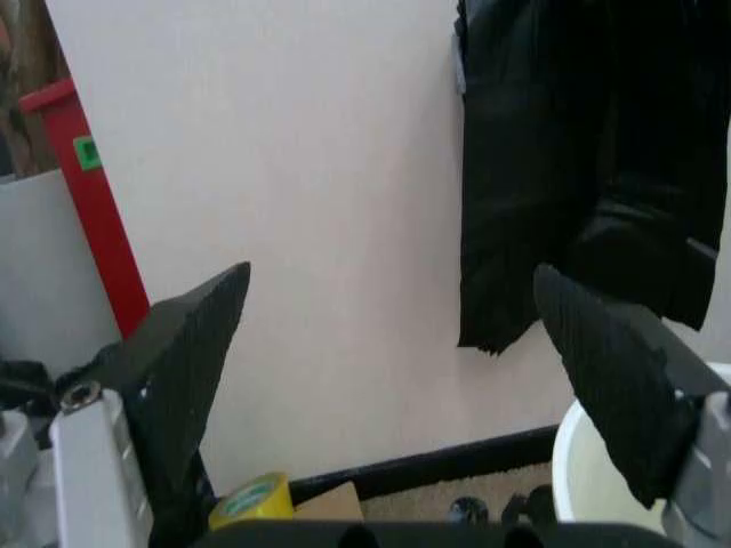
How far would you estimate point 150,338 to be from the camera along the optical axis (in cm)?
8.5

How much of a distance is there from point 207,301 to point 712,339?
2.407ft

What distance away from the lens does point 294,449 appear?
0.61 metres

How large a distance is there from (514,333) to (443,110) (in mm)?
237

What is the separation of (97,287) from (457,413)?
2.279 ft

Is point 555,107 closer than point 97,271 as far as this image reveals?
Yes

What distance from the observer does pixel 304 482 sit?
0.62 meters

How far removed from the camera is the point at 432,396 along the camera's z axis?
1.921 ft

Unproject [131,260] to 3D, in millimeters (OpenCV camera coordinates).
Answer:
(-411, -21, 646)

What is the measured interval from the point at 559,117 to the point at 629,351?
1.301 ft

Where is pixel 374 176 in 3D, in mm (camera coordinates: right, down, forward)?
(11, -99, 488)

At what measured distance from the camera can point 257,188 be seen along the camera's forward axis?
1.606 feet

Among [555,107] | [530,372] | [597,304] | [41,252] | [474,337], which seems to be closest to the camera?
[597,304]

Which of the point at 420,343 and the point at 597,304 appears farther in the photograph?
the point at 420,343

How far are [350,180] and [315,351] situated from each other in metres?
0.20

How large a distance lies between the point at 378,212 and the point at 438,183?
84mm

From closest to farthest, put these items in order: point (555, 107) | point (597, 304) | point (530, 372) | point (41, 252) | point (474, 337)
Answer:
point (597, 304) → point (555, 107) → point (474, 337) → point (530, 372) → point (41, 252)

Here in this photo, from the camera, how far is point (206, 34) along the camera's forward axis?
1.431 ft

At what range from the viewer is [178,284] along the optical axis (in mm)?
524

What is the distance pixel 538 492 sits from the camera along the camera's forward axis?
58.0cm

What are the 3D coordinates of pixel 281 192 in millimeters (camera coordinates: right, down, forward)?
(-111, -84, 492)

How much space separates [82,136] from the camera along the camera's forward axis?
0.60 meters

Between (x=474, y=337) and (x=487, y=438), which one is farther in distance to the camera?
(x=487, y=438)
